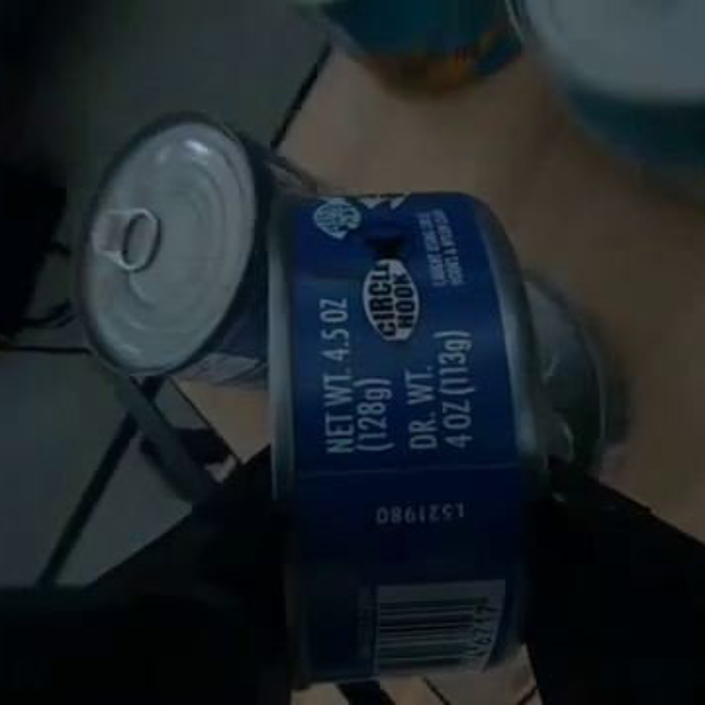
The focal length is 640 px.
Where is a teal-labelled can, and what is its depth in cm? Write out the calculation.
Location: (433, 46)
Edge pixels: (337, 46), (519, 46)
Apparent size = 519 - 337 = 182 px
Real size ≈ 5.7 cm
Depth = focal length × real size / apparent size = 640 × 5.7 / 182 = 20.0 cm
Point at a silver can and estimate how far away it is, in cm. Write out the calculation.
Location: (173, 296)
Edge pixels: (154, 375), (221, 123)
Apparent size = √((221 - 154)² + (375 - 123)²) = 261 px
Real size ≈ 7.9 cm
Depth = focal length × real size / apparent size = 640 × 7.9 / 261 = 19.4 cm
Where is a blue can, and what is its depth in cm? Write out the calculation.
Location: (408, 390)
Edge pixels: (275, 442), (543, 431)
Apparent size = √((543 - 275)² + (442 - 431)²) = 268 px
Real size ≈ 3.4 cm
Depth = focal length × real size / apparent size = 640 × 3.4 / 268 = 8.1 cm
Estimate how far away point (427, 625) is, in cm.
8.4
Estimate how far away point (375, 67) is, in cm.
20.6
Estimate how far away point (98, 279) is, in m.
0.214
